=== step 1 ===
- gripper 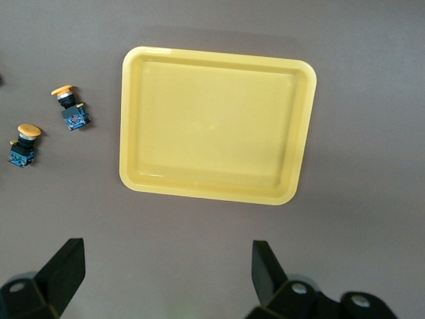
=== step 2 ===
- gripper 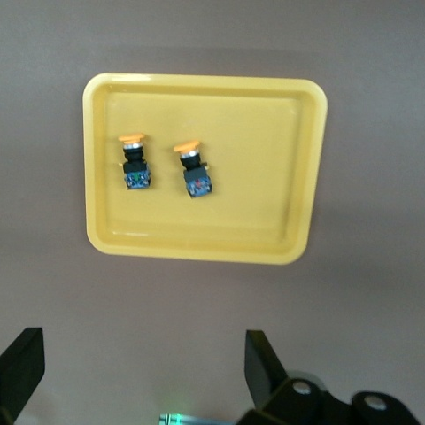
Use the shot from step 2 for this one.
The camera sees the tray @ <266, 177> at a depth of 51.4 cm.
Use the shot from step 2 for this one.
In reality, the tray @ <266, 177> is 33.1 cm wide.
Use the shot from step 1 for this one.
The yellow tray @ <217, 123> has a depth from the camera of 53.5 cm.
